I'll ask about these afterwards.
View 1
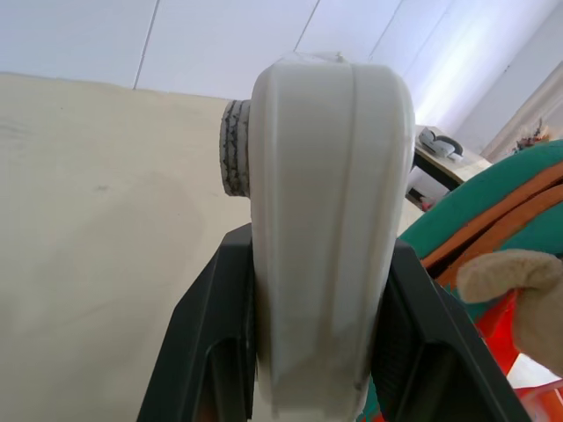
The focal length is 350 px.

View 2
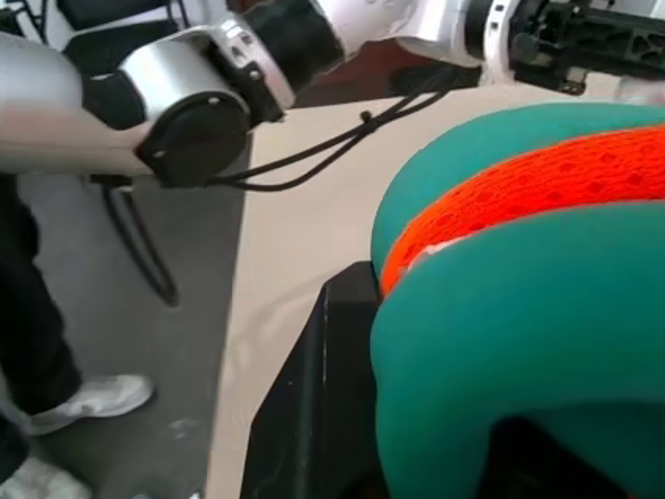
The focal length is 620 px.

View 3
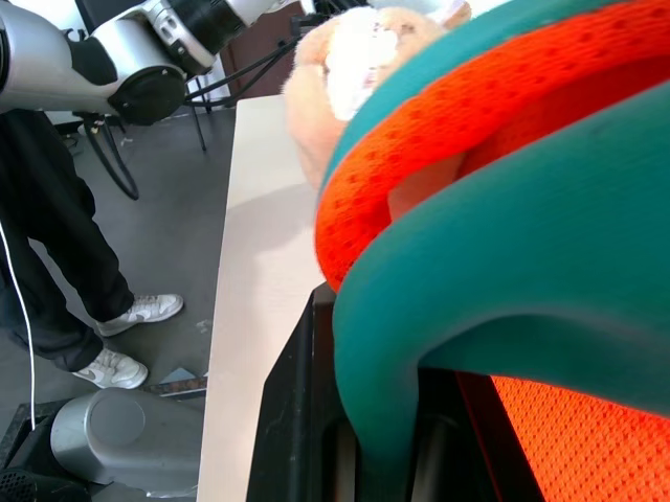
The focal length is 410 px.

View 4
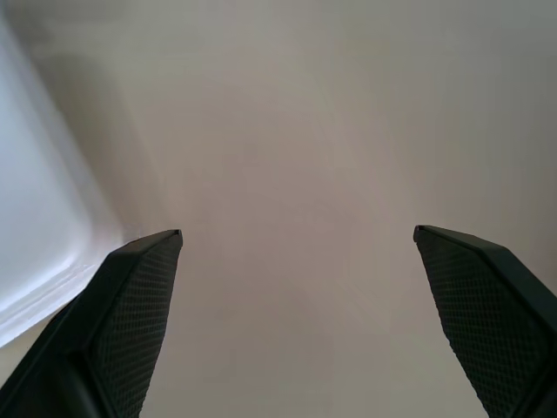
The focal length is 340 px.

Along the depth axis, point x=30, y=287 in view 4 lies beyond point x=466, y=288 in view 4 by 83 mm.
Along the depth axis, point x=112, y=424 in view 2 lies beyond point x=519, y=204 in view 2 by 1008 mm.
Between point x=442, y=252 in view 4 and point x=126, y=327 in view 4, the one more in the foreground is point x=126, y=327 in view 4.
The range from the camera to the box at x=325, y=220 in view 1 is 62 mm.
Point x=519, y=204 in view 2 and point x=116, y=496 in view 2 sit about 1066 mm from each other.
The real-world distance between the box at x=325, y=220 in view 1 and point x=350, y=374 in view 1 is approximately 36 mm.
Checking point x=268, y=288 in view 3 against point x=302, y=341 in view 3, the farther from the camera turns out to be point x=268, y=288 in view 3.
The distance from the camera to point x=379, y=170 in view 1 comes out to 61 mm.
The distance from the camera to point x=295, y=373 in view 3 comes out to 62 mm.
